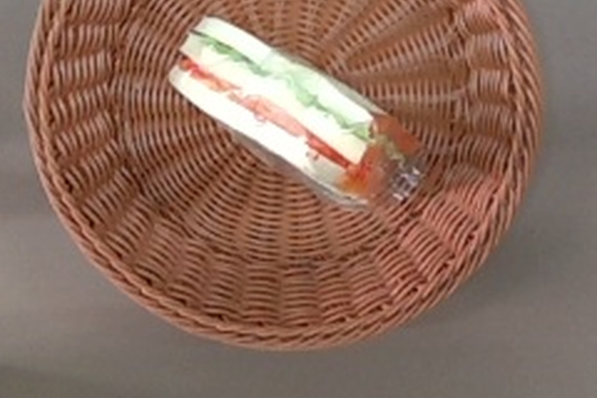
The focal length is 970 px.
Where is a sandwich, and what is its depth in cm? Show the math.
Pixel: (299, 115)
Opposite edges: (270, 155), (325, 75)
Span in the image = √((325 − 270)² + (155 − 75)²) = 97 px
True span ≈ 5.1 cm
Distance from the camera = focal length × true span ÷ span in the image = 970 × 5.1 ÷ 97 = 51.0 cm
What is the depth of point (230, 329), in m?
0.573
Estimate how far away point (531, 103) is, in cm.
55.1
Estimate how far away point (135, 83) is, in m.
0.596
